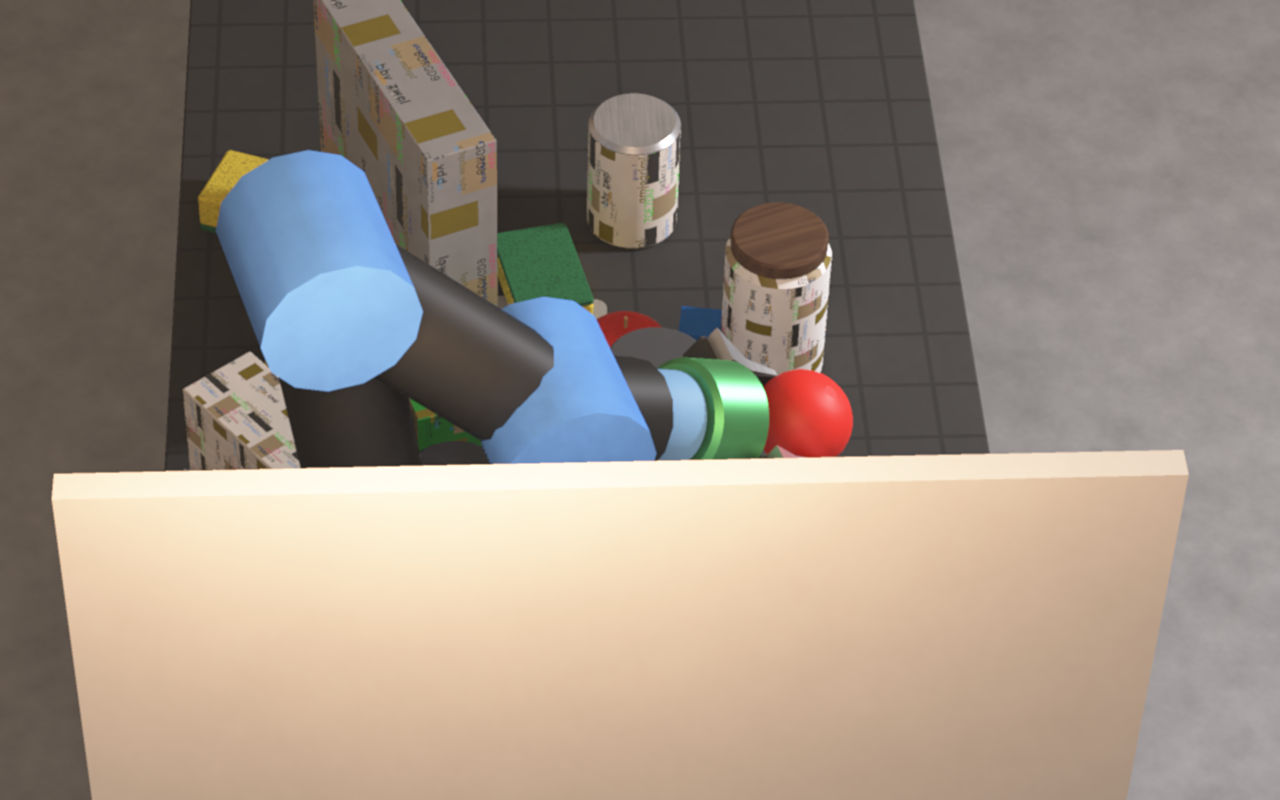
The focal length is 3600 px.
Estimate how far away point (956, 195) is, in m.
3.99
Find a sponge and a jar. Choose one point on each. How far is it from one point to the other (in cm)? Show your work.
Sponge: at (541, 266), depth ≈ 288.7 cm
Jar: at (777, 286), depth ≈ 274.0 cm
Offset in the image plane ≈ 18.5 cm
Depth offset = 288.7 - 274.0 = 14.7 cm
Straight-line distance = √(offset in the image plane² + depth offset²) = √(18.5² + 14.7²) = 23.6 cm
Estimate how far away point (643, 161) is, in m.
2.87
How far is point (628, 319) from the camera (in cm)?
278.5
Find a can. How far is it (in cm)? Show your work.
Position in the image: (633, 170)
Opposite edges: (632, 248), (635, 94)
Apparent size = √((635 - 632)² + (248 - 94)²) = 154 px
Actual size ≈ 12.6 cm
Depth = focal length × actual size / apparent size = 3600 × 12.6 / 154 = 294.5 cm
